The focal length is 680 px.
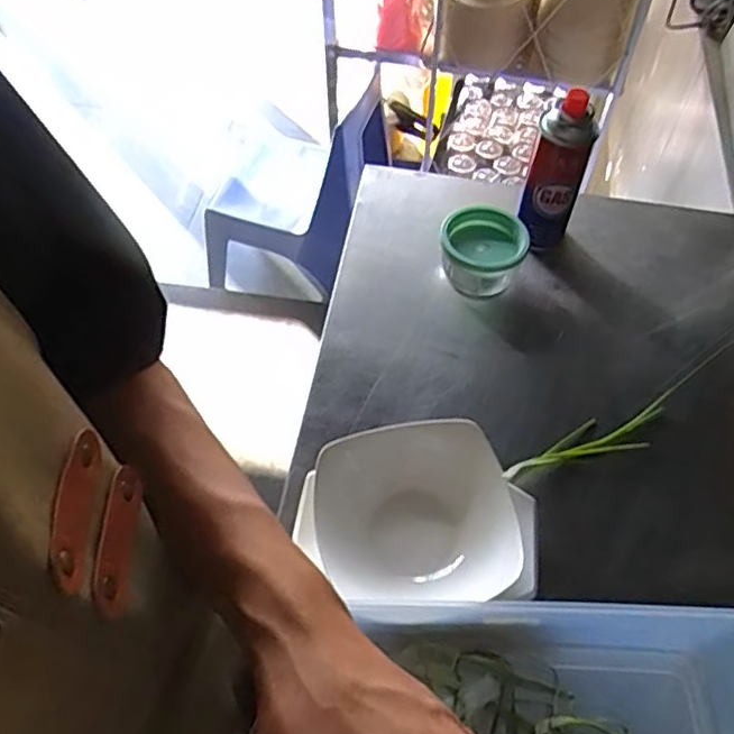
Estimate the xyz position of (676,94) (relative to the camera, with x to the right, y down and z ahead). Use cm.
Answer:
(66.4, -58.2, 141.0)

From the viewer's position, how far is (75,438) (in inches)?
10.55

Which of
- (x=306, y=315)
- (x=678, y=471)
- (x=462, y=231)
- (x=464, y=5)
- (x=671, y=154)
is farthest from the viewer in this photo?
(x=306, y=315)

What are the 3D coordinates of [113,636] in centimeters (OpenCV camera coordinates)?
(-9.6, 10.4, 26.8)

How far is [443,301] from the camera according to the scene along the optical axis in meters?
0.826

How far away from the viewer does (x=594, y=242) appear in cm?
87.4

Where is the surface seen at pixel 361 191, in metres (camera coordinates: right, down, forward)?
(-0.004, -0.231, 0.893)

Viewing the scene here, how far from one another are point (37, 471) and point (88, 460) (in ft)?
0.099

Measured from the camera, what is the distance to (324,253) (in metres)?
1.698

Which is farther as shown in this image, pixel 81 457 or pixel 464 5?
pixel 464 5

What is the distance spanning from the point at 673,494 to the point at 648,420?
80 mm

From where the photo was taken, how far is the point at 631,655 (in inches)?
22.58

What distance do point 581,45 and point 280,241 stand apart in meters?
0.885

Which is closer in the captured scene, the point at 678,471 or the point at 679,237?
the point at 678,471

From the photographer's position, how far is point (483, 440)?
60.8 cm

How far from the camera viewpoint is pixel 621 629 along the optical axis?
524 mm

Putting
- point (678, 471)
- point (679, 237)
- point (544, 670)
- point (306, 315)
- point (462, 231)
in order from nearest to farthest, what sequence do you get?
1. point (544, 670)
2. point (678, 471)
3. point (462, 231)
4. point (679, 237)
5. point (306, 315)

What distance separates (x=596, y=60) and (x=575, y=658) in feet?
3.159

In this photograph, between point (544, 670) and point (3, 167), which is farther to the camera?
point (544, 670)

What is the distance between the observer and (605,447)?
2.237 ft

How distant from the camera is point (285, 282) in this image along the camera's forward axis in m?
2.068

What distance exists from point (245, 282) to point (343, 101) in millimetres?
1002

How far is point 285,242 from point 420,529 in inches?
48.60
